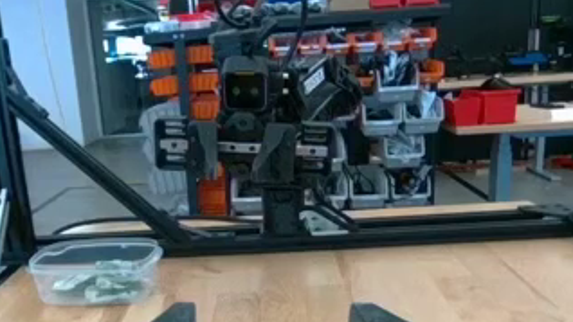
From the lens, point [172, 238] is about 75.2 centimetres away.
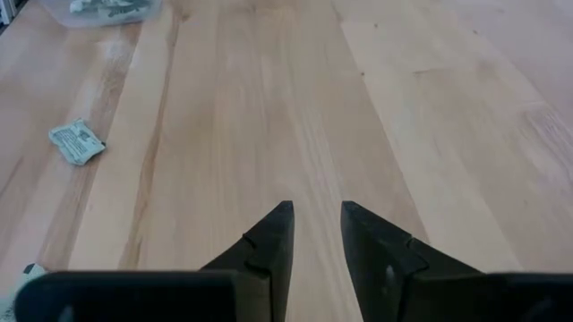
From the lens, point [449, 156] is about 21.9 centimetres away.
